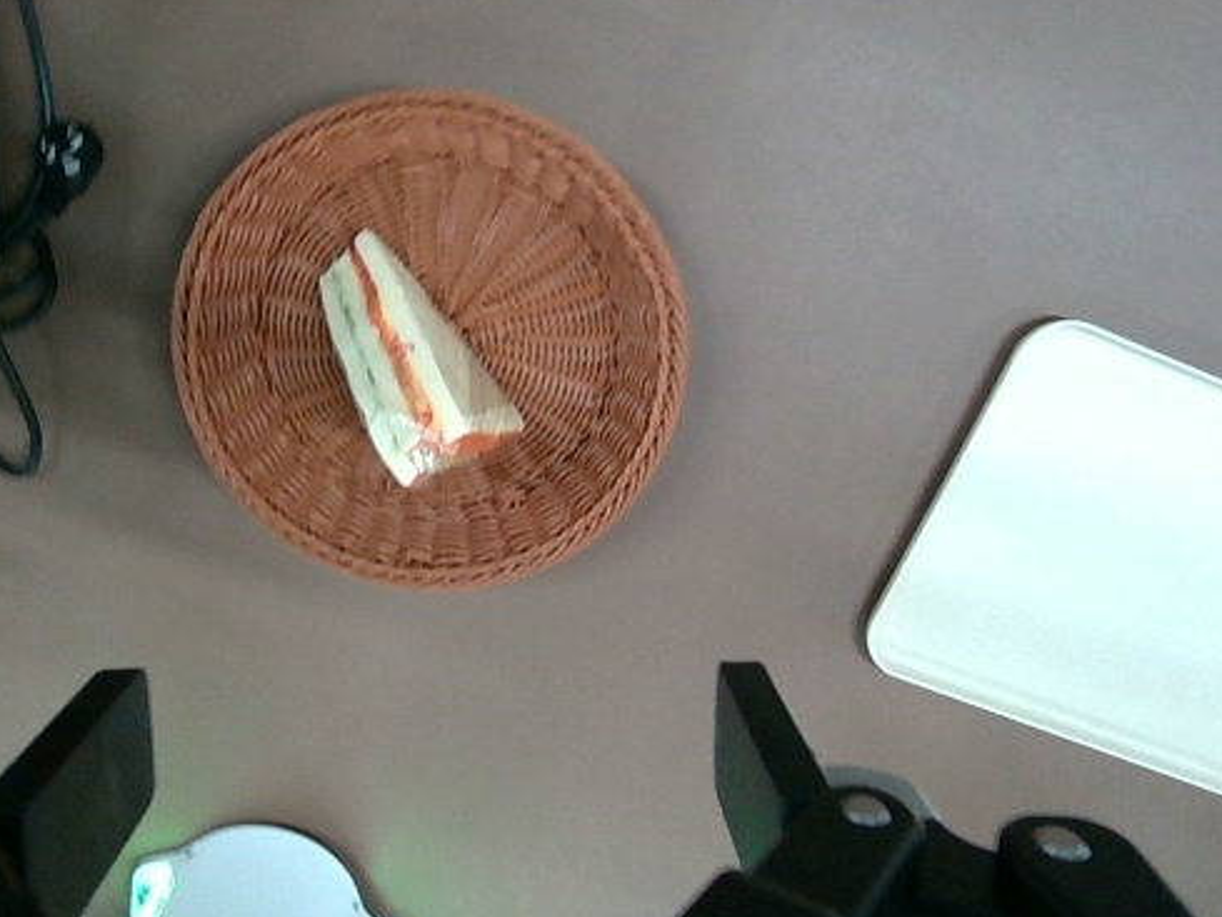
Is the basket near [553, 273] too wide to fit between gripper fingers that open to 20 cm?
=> yep
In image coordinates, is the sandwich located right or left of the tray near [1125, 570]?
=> left
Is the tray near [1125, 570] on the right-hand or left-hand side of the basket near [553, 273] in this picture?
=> right
